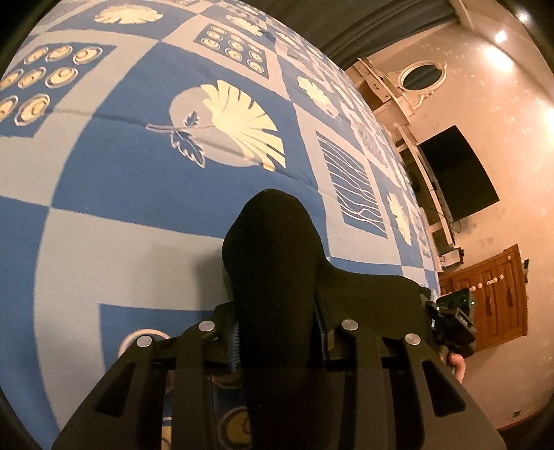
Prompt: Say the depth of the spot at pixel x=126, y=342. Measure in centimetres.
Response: approximately 7.1 centimetres

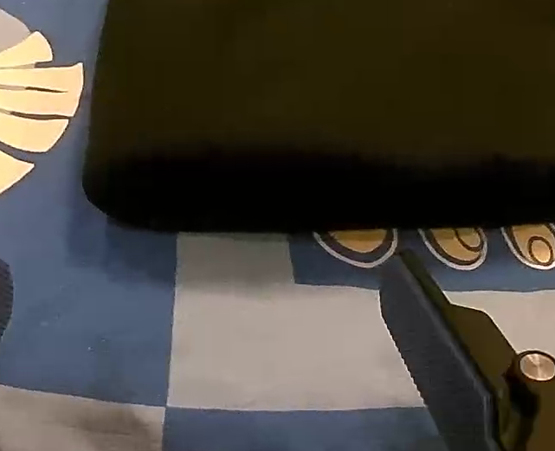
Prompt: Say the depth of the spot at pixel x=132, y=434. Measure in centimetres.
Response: approximately 14.6 centimetres

